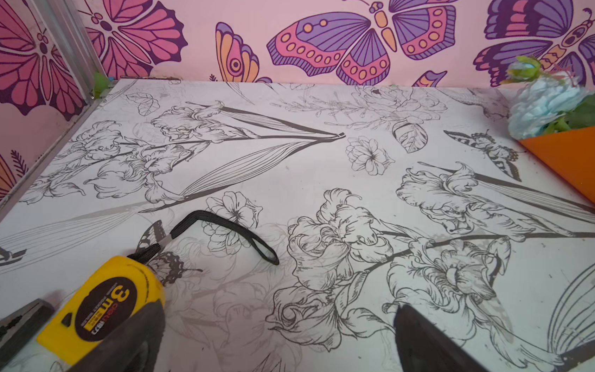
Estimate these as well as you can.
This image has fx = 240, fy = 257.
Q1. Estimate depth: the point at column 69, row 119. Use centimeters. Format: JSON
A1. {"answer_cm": 34}

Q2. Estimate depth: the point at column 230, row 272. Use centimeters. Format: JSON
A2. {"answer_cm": 18}

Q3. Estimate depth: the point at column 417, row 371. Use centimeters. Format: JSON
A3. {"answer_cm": 9}

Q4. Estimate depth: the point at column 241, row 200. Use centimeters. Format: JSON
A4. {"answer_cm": 23}

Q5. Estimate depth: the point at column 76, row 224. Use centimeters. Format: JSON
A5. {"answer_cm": 19}

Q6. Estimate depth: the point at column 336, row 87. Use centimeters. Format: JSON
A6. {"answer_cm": 40}

